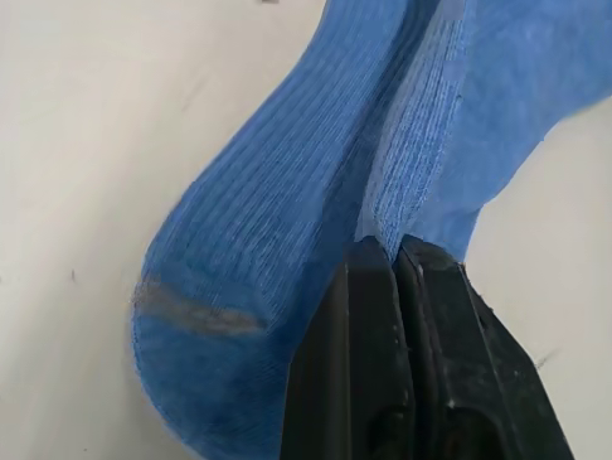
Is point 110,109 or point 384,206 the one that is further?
point 110,109

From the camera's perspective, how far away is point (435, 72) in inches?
4.69

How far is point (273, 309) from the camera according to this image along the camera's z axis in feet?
0.385

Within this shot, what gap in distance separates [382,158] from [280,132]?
4.4 cm

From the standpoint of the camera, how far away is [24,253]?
13.6 centimetres

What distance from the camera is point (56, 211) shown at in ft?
0.463

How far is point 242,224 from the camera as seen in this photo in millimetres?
126

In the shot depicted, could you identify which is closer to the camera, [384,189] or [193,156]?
[384,189]

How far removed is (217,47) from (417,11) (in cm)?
7.3

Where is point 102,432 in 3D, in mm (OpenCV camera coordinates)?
(-47, 47, 120)

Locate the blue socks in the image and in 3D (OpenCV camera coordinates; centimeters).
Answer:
(443,114), at (3.2, -2.7, 11.2)

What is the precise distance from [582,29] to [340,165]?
101mm

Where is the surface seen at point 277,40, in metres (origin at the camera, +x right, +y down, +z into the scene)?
(-0.010, -0.066, 0.171)

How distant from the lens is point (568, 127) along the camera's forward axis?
0.573ft

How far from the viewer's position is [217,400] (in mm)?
110

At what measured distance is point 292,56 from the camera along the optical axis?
17.0 cm

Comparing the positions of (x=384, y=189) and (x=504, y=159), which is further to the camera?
(x=504, y=159)
